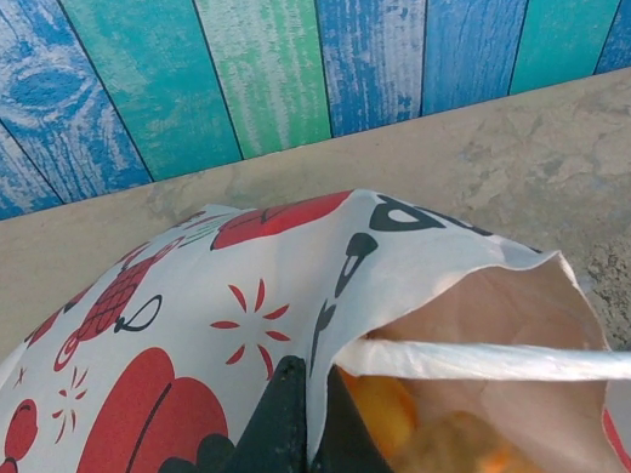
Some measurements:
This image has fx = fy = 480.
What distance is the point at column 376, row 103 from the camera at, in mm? 467mm
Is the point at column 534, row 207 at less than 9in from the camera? No
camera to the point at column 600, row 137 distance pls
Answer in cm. 42.5cm
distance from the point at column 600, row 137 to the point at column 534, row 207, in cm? 10.7cm
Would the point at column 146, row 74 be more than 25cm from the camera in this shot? Yes
